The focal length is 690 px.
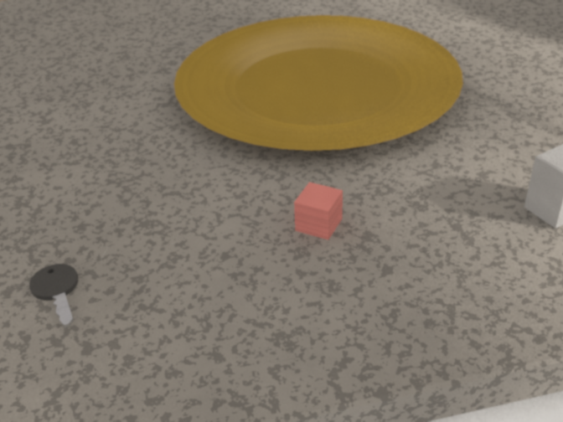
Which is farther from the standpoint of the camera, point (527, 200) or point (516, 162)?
point (516, 162)

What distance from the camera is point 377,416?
0.342 metres

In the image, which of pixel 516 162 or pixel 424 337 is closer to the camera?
pixel 424 337

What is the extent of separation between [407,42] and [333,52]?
67 mm

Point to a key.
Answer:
(55,288)

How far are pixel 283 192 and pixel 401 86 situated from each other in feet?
0.546

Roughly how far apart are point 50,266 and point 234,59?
0.276 meters

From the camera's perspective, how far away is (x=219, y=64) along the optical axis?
60.1cm

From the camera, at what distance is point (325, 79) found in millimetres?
586

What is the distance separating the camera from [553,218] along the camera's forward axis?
42.4 cm

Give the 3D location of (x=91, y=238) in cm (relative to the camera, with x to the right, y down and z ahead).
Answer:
(-12.0, 1.7, 44.0)

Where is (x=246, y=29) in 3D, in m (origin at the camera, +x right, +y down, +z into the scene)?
(-0.033, -0.171, 0.649)

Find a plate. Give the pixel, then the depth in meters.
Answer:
[318,82], 0.582 meters

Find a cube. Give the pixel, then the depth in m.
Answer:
[318,210], 0.417 m

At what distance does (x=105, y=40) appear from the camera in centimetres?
67.6

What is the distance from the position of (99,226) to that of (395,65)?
296 millimetres

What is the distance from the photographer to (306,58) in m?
0.619

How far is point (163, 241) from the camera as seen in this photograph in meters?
0.434

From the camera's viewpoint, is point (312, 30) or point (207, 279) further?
point (312, 30)

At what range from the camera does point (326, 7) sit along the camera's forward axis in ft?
2.356

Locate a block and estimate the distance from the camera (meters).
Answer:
(561, 184), 0.408 meters
